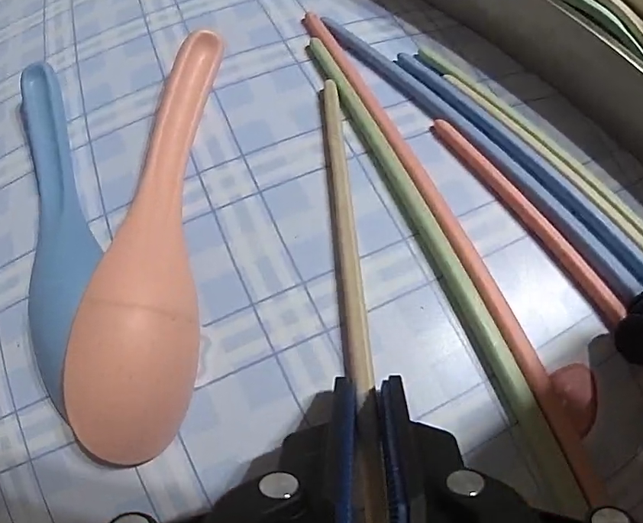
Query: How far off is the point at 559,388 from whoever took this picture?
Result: Approximately 5.1 inches.
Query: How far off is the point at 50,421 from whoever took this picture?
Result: Approximately 4.8 inches.
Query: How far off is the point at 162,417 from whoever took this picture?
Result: Approximately 4.5 inches.
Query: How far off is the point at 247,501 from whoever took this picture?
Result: Approximately 2.9 inches.
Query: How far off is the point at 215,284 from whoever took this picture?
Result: Approximately 5.5 inches.
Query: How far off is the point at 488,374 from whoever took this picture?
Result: Approximately 5.2 inches.
